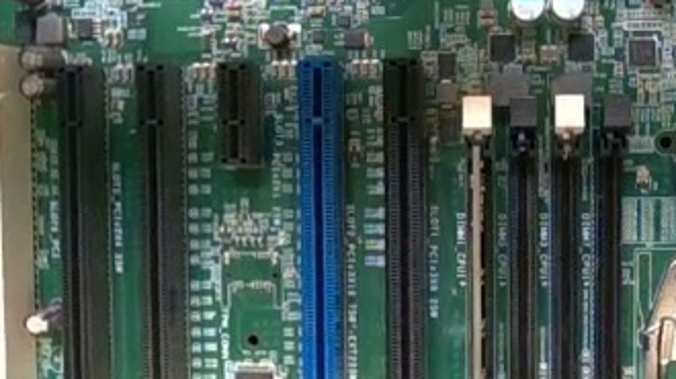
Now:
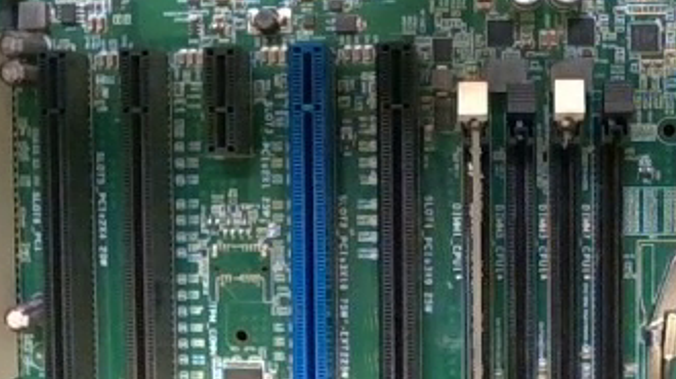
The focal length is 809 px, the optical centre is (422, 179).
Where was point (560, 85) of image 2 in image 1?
[561, 99]
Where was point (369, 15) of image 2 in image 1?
[376, 30]
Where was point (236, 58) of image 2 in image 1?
[248, 72]
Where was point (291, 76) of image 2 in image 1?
[301, 90]
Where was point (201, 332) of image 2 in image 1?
[214, 337]
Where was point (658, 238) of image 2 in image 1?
[655, 246]
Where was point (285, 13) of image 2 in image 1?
[295, 28]
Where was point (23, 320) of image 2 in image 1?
[42, 325]
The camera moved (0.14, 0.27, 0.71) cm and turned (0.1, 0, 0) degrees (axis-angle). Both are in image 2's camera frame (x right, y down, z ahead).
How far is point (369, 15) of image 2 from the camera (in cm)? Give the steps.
Same point in image 1: (376, 30)
Lens distortion: small
Corrected for the turn = (376, 30) rotated by (-0.1, 0, 0) degrees = (376, 31)
Shift in y = 31 − 15 = 16 px
Pixels from centre = 31 − 179 = -148 px
Depth = (focal length × move down − pixels from centre × move ahead) ÷ shift = (809 × 0.27 − (-148) × 0.71) ÷ 16 = (218.43 − (-105.08)) ÷ 16 = 323.51 ÷ 16 = 20.2 cm
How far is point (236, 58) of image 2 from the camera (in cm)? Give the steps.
Same point in image 1: (248, 72)
Lens distortion: small
Corrected for the turn = (248, 72) rotated by (-0.1, 0, 0) degrees = (248, 73)
Shift in y = 73 − 58 = 15 px
Pixels from centre = 73 − 179 = -106 px
Depth = (focal length × move down − pixels from centre × move ahead) ÷ shift = (809 × 0.27 − (-106) × 0.71) ÷ 15 = (218.43 − (-75.26)) ÷ 15 = 293.69 ÷ 15 = 19.6 cm
